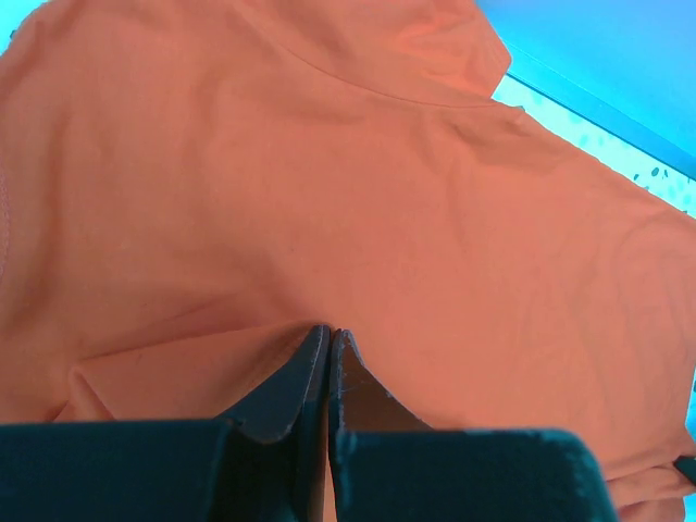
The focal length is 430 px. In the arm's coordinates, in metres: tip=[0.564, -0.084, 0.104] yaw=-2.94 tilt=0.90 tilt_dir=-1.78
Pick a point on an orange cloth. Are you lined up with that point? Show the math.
Orange cloth: pixel (235, 173)
Going straight down, the gripper lands at: (263, 305)
Gap right in the picture ≈ -0.015 m
Gap up in the picture ≈ 0.068 m
Picture right, in the arm's axes = (cos(yaw), sin(yaw)) = (cos(-2.94), sin(-2.94)) = (-0.980, -0.200)
Picture up, in the arm's axes = (-sin(yaw), cos(yaw)) = (0.200, -0.980)
Move = gap right × picture right + gap up × picture up = -0.015 × (-0.980, -0.200) + 0.068 × (0.200, -0.980) = (0.028, -0.064) m
New position = tip + move = (0.564, -0.084) + (0.028, -0.064) = (0.592, -0.148) m
Length of the move = √(0.028² + (-0.064)²) = 0.070 m
Lined up (within 0.02 m)? 0.070 ≥ 0.02, so no
